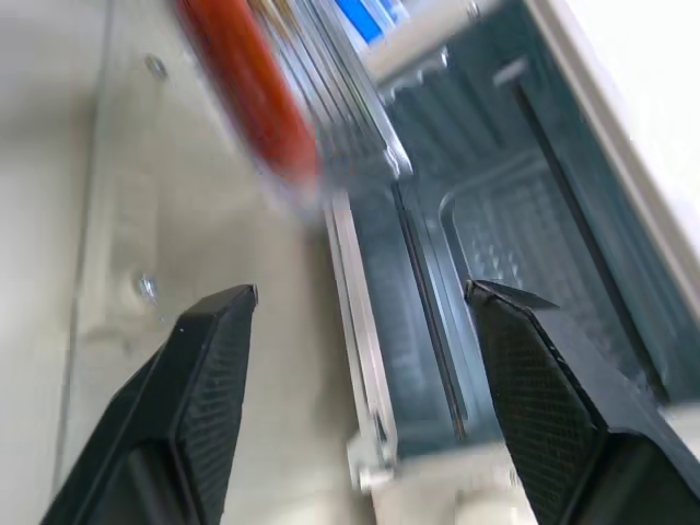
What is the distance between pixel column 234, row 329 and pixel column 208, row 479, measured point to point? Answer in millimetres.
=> 27 mm.
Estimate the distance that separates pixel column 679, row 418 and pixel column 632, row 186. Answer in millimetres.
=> 98 mm.
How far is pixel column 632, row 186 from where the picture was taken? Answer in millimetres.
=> 192 mm.
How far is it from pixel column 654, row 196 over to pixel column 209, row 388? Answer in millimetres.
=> 201 mm.
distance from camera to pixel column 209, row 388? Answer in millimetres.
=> 68 mm.
